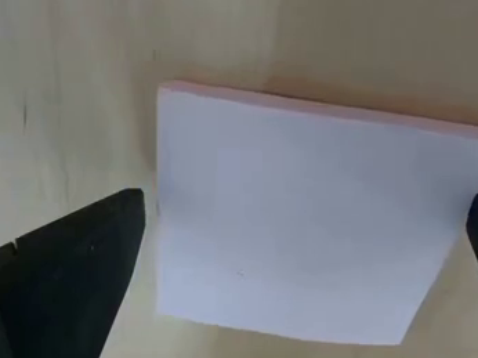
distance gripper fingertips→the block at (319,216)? 0.7 cm
